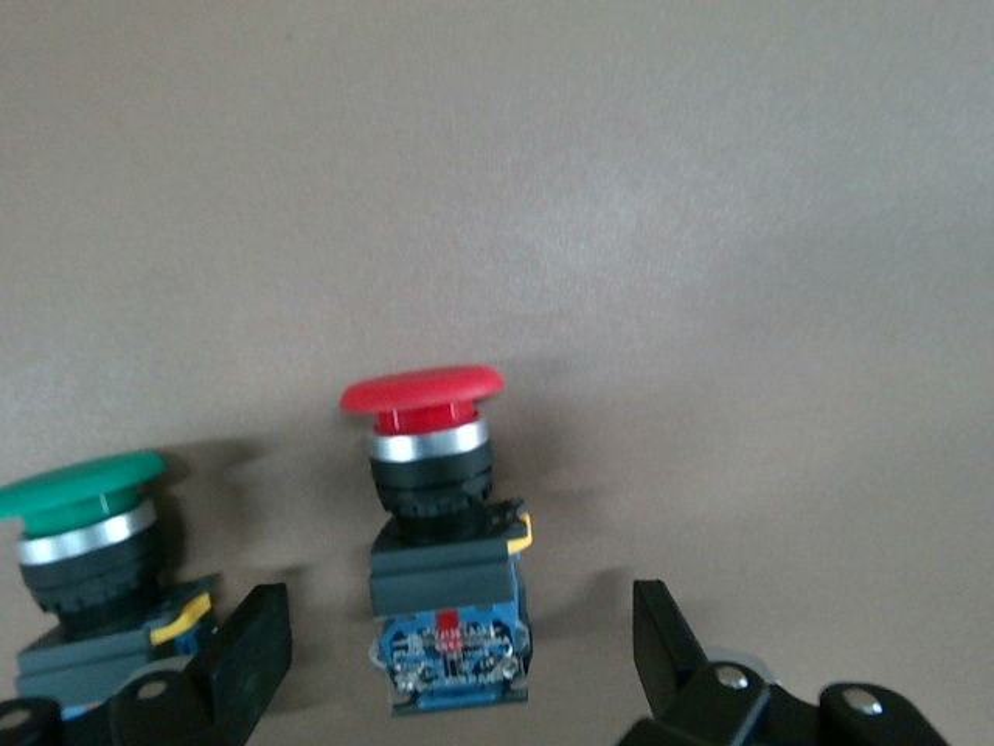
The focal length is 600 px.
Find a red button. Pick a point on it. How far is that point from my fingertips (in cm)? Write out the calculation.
Where the fingertips would meet: pixel (460, 594), depth: about 16.4 cm
Red button: pixel (415, 403), depth: about 13.4 cm
Ahead = object depth - fingertip depth = 13.4 - 16.4 = -3.0 cm
Right of the fingertips: about -0.8 cm
Down from the fingertips: about -5.4 cm
Total distance = sqrt(ahead^2 + right^2 + down^2) = sqrt((-3.0)^2 + (-0.8)^2 + (-5.4)^2) = 6.2 cm
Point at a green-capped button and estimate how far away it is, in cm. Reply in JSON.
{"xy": [70, 498], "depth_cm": 13.6}
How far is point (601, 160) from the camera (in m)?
0.16
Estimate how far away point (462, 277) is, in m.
0.16
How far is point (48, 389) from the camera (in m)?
0.16
